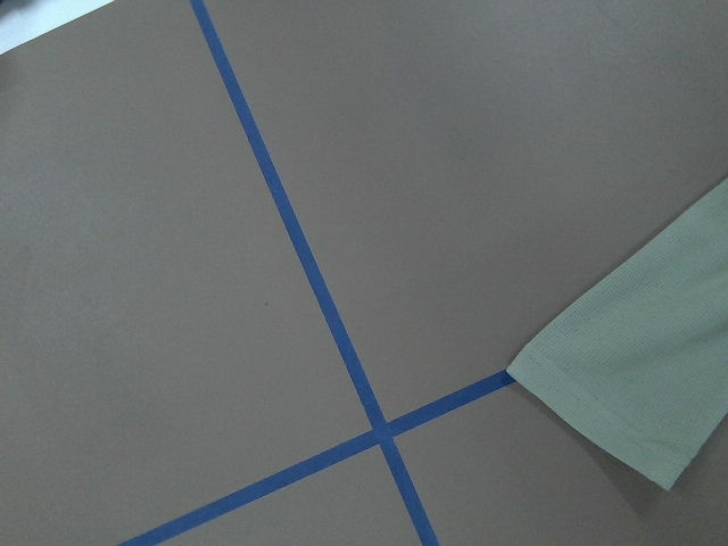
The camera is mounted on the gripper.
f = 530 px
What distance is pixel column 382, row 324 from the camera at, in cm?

36.2 cm

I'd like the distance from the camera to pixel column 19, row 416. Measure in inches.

14.6 in

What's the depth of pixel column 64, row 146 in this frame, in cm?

40.8 cm

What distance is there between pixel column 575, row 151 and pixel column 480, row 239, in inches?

3.6 in

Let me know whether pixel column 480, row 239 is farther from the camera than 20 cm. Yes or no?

yes

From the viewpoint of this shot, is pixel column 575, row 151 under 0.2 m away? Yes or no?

no

